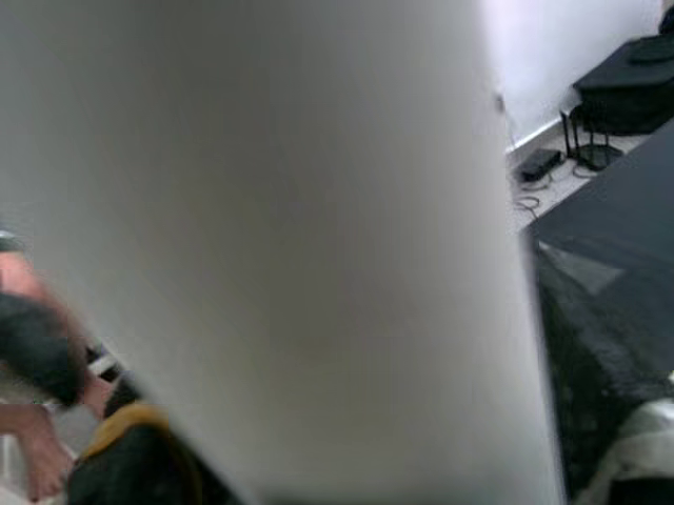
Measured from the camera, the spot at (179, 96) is 0.042 m away.
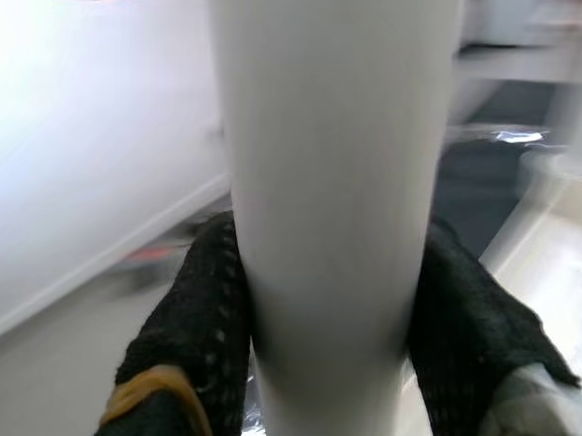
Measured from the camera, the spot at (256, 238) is 0.065 m away.
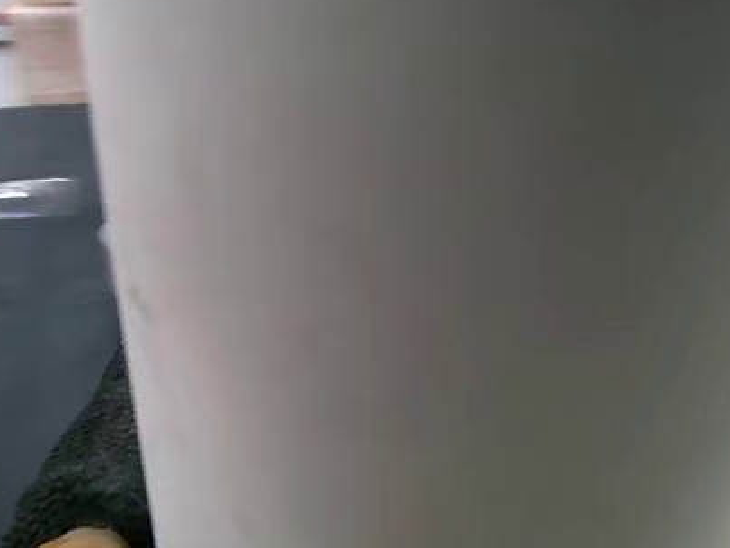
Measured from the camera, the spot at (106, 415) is 0.071 m away.
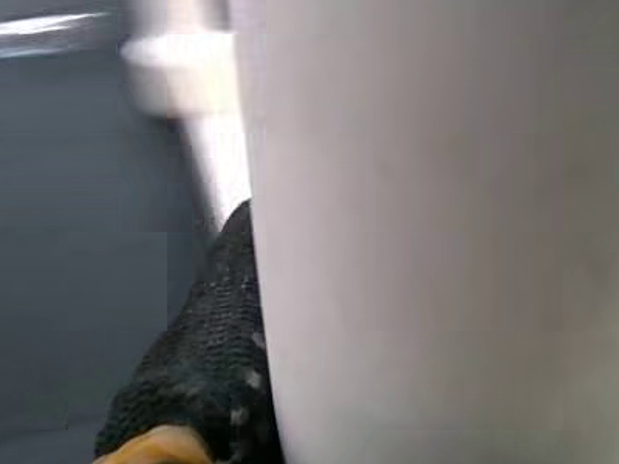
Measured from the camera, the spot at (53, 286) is 0.274 m away.
